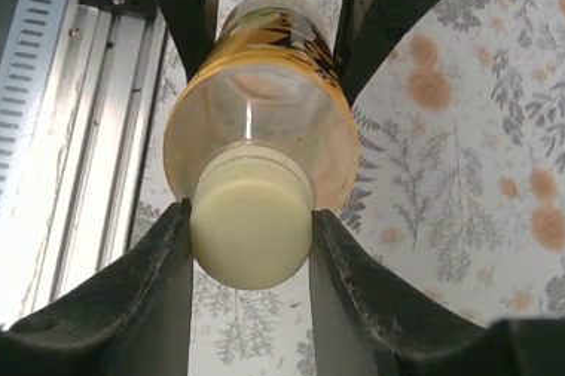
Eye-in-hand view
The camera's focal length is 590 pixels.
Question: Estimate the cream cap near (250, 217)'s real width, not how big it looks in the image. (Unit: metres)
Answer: 0.028 m

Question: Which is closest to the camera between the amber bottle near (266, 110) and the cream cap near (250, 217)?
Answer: The cream cap

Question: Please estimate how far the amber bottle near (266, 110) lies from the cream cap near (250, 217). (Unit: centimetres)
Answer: 4.2 cm

